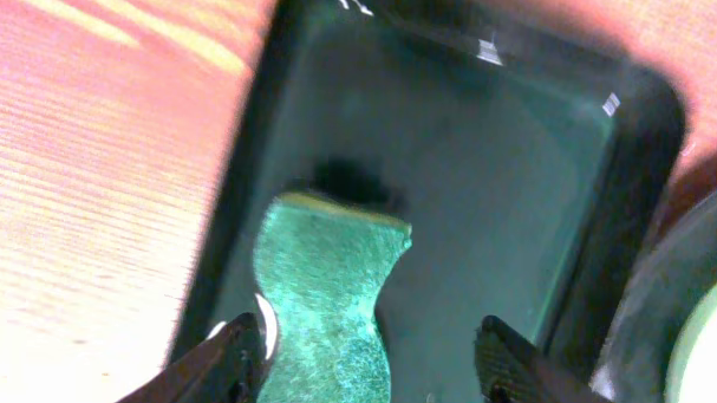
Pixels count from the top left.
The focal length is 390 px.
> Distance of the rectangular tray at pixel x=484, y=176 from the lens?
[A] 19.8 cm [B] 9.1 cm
[A] 19.8 cm
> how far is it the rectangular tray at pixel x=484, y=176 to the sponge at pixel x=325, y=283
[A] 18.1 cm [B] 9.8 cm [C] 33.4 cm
[B] 9.8 cm
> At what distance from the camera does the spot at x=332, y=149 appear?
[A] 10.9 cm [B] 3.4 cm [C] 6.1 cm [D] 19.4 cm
[D] 19.4 cm
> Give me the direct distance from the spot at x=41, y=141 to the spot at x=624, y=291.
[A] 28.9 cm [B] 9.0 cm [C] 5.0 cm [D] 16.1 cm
[A] 28.9 cm
